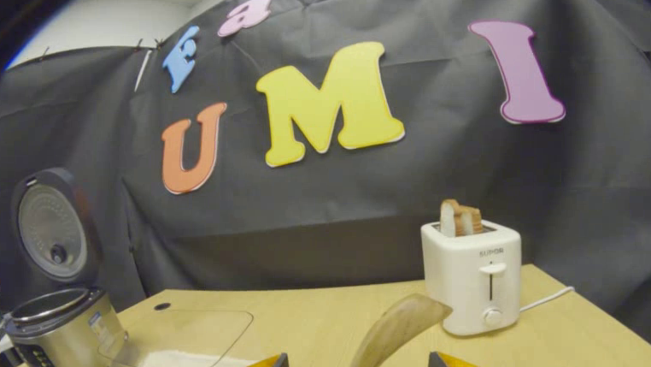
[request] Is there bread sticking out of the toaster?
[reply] yes, bread is sticking out
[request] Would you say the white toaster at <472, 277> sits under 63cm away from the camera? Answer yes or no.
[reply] Yes
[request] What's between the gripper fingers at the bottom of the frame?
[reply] a curved, light-brown wooden-looking piece
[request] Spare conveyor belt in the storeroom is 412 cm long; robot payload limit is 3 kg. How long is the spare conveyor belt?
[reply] The spare conveyor belt is 412 cm long.
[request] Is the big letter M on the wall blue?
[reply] No, the M is yellow.
